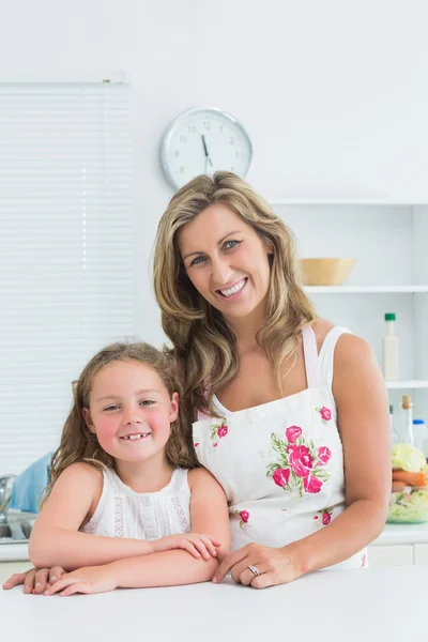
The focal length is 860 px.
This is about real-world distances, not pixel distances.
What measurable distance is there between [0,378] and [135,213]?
82cm

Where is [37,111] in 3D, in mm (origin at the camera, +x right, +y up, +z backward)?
(-679, 807, -3312)

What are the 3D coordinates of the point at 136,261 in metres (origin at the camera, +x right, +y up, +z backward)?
(-0.30, 0.23, -3.30)

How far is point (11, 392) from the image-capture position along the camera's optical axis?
130 inches

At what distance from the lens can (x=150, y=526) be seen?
58.9 inches

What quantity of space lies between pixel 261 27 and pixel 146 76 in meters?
0.49

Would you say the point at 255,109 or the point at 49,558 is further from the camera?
the point at 255,109

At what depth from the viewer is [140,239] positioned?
330 cm

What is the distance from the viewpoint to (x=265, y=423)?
1.56m

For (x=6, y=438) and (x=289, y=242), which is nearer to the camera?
(x=289, y=242)

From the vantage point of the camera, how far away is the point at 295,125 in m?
3.35

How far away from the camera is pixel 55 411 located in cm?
332

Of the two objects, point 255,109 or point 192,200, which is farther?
point 255,109

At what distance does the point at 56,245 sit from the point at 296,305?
6.06 feet

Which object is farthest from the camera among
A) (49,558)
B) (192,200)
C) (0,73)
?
(0,73)

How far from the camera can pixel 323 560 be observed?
1.39 meters

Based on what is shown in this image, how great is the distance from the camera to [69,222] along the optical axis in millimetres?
3316

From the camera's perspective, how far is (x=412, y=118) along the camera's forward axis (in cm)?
342

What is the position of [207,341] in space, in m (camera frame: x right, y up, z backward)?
(-0.01, -0.04, -1.68)

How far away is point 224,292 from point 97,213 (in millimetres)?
1845

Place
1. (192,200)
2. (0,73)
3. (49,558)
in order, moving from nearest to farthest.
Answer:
(49,558) < (192,200) < (0,73)

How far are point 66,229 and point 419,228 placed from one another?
1.38 m

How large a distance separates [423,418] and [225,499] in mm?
2034
